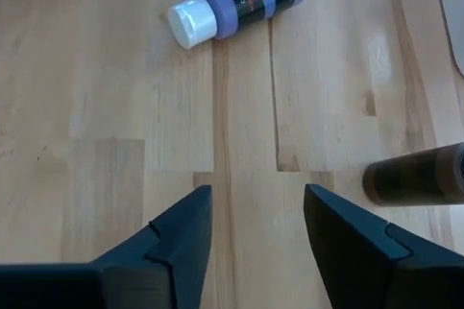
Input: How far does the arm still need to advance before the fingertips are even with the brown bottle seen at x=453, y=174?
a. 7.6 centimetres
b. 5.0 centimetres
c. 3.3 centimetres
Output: b
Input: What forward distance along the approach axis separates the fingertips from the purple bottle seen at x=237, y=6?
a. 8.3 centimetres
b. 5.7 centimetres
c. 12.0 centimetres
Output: c
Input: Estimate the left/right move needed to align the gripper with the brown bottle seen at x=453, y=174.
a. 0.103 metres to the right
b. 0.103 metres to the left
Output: a
